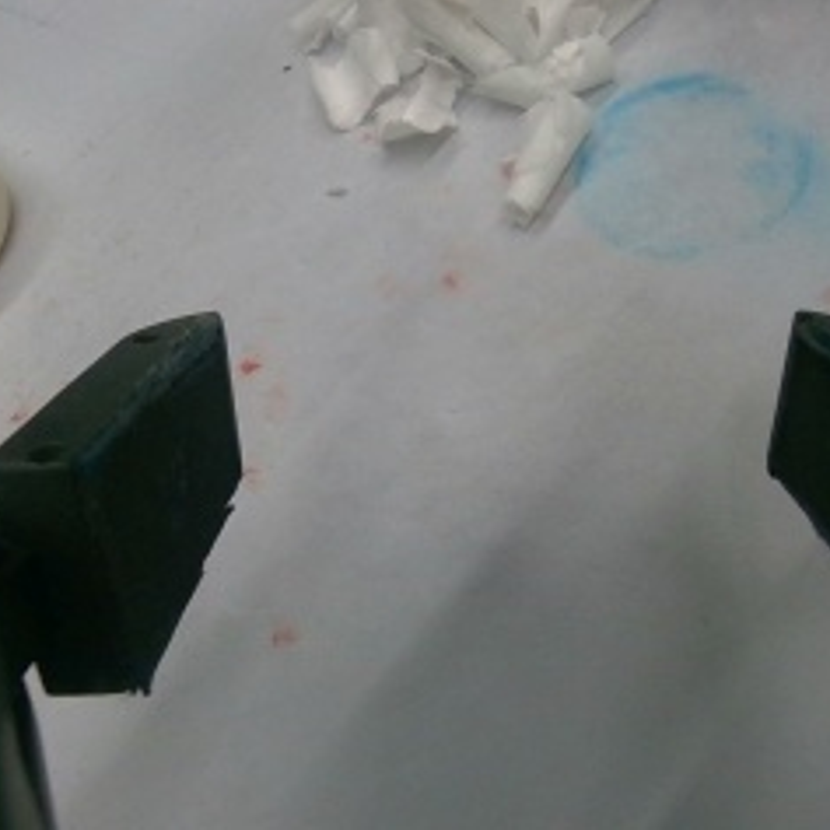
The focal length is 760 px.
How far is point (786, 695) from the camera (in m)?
0.10
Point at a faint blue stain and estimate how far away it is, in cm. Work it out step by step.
Location: (695, 166)
Endpoints: (576, 166), (814, 166)
Size in pixels = 814 − 576 = 238 px
True size ≈ 4.6 cm
Distance from the camera = focal length × true size / size in pixels = 760 × 4.6 / 238 = 14.7 cm
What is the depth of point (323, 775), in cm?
11.4
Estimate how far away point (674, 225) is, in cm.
14.4
